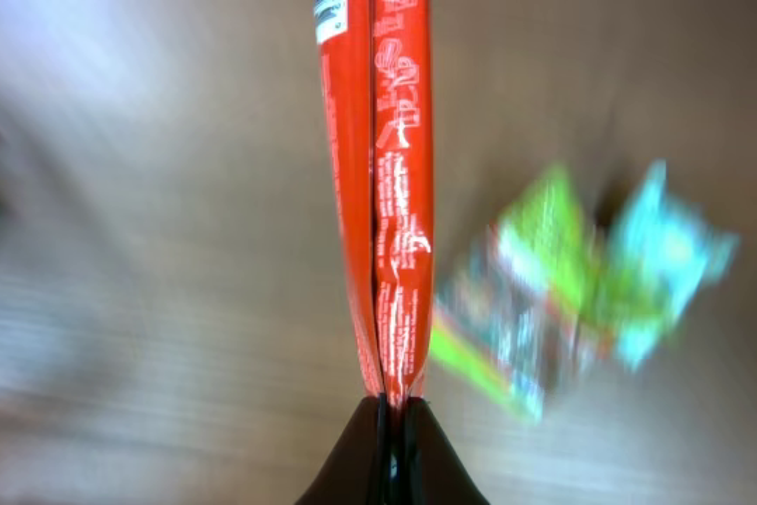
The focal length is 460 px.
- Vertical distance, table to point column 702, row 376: 0.00 m
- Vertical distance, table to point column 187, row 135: 0.00 m
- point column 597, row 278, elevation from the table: 0.03 m
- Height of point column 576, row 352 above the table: 0.04 m
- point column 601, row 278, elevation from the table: 0.03 m
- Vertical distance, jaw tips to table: 0.26 m
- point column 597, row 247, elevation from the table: 0.02 m
